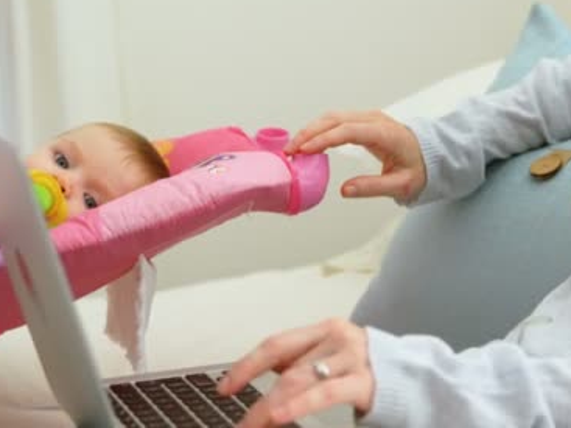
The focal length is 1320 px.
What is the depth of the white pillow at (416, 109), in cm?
154.0
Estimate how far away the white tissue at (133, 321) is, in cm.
112.1
